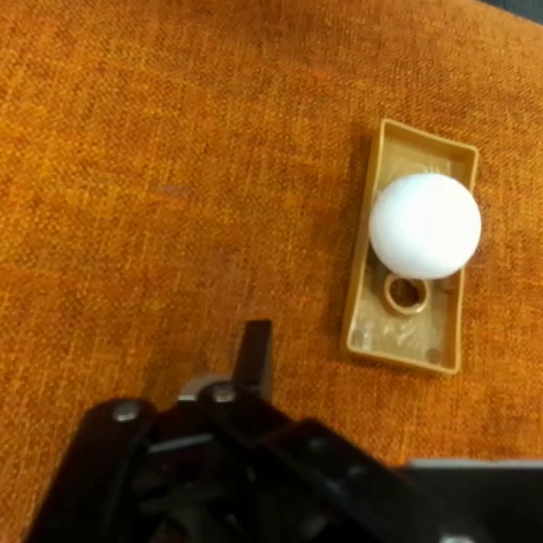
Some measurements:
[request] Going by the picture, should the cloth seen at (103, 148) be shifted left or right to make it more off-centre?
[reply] left
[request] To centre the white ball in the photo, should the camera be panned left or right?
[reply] right
